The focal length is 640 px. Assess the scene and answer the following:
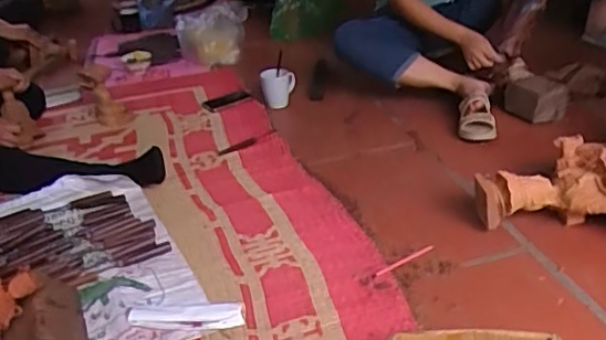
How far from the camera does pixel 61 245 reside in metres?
1.271

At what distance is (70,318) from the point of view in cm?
106.7

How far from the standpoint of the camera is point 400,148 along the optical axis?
156.7 centimetres

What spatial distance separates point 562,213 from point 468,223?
186 mm

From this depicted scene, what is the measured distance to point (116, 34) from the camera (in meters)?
2.133

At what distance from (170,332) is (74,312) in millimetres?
182

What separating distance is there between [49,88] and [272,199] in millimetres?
920

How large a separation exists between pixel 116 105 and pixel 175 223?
1.783ft

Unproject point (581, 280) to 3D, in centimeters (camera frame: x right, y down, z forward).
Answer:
(48.4, 19.3, 110.1)

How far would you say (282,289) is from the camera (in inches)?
45.02

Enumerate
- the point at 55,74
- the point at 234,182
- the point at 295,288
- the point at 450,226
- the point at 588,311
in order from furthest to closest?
the point at 55,74 > the point at 234,182 > the point at 450,226 > the point at 295,288 > the point at 588,311

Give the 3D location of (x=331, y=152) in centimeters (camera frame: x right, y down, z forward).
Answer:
(7.0, -4.3, 157.9)

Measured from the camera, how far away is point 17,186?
1465 mm

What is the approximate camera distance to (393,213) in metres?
1.353

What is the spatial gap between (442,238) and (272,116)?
723 mm

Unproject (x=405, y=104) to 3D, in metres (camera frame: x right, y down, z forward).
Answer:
(0.285, -0.183, 1.769)

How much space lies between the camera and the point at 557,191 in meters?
1.211

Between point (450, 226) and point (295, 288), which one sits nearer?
point (295, 288)

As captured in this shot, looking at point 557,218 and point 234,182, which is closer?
point 557,218

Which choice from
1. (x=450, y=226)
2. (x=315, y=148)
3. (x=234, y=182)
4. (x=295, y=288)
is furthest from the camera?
(x=315, y=148)

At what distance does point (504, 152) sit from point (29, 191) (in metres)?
1.126

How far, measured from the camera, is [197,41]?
6.534 feet

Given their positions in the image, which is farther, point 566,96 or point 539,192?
point 566,96
